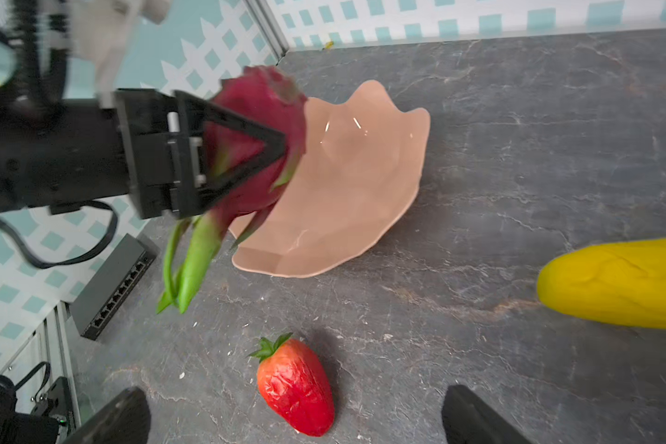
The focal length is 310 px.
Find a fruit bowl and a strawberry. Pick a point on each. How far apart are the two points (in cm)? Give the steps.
Fruit bowl: pixel (351, 192), depth ≈ 38.1 cm
Strawberry: pixel (292, 381), depth ≈ 25.9 cm
Offset in the image plane ≈ 17.6 cm
Depth offset = 38.1 - 25.9 = 12.2 cm
Total distance = sqrt(offset in the image plane^2 + depth offset^2) = sqrt(17.6^2 + 12.2^2) = 21.4 cm
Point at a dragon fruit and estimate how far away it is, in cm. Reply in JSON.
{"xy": [264, 95], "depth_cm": 22.3}
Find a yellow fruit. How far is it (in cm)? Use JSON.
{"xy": [639, 288], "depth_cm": 17.9}
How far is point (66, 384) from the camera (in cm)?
48.7
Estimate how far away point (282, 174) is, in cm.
23.7
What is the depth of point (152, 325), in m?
0.458
